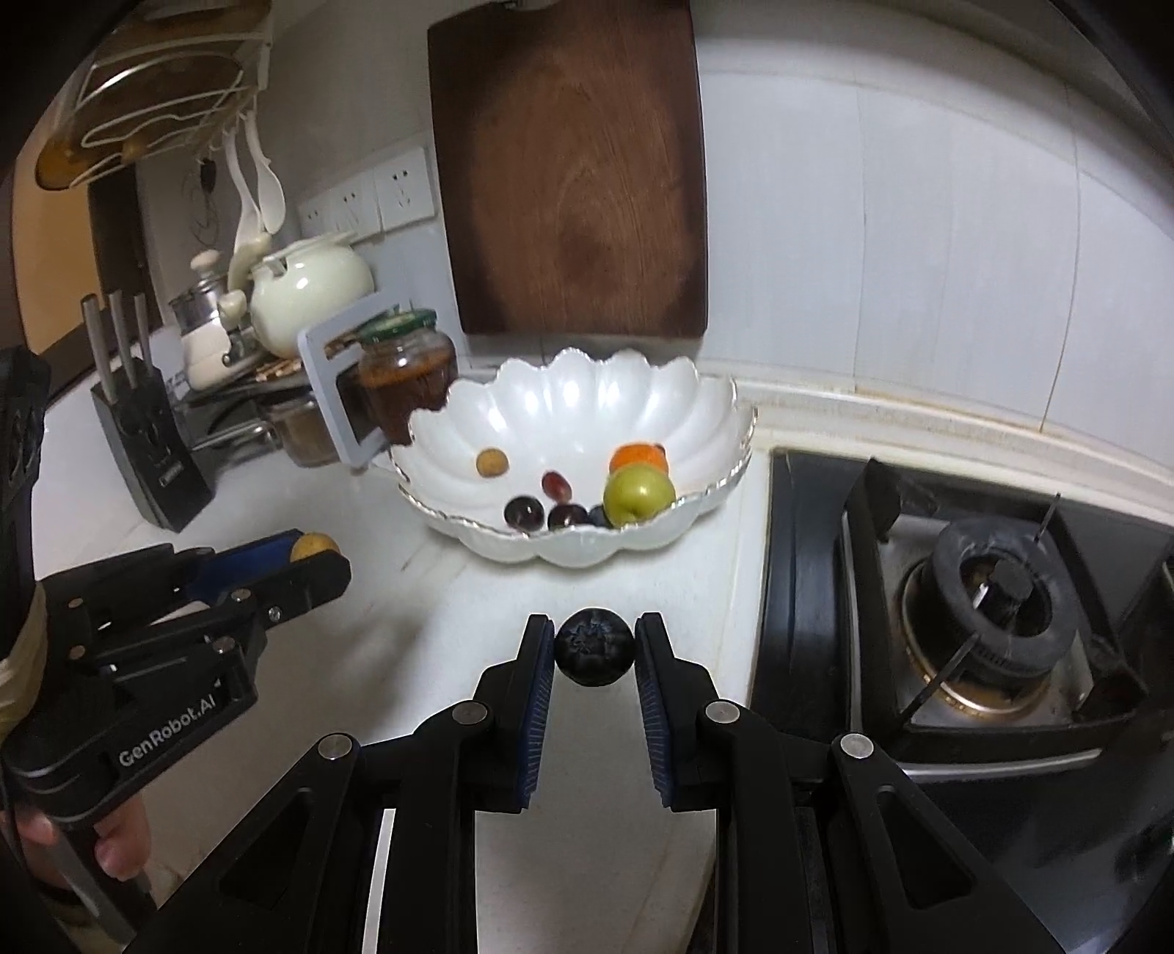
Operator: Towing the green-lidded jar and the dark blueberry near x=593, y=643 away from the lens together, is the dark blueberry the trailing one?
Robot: yes
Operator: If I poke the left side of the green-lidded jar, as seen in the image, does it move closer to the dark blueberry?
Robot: yes
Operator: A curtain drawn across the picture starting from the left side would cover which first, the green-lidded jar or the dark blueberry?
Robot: the green-lidded jar
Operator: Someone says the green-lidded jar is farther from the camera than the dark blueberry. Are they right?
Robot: yes
